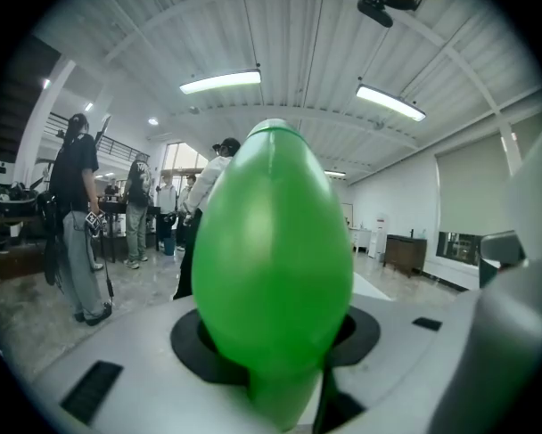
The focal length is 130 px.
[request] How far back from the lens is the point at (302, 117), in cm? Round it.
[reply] Looks like 211 centimeters.
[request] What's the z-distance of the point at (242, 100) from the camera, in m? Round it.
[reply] Its depth is about 2.02 meters.
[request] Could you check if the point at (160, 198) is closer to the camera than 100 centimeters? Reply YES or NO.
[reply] NO
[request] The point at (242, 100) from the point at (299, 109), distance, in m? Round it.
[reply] ~1.08 meters
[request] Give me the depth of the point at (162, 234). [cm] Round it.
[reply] I'd say 249 centimeters.
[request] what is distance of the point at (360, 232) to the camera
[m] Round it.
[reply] The point at (360, 232) sits about 4.04 meters away.
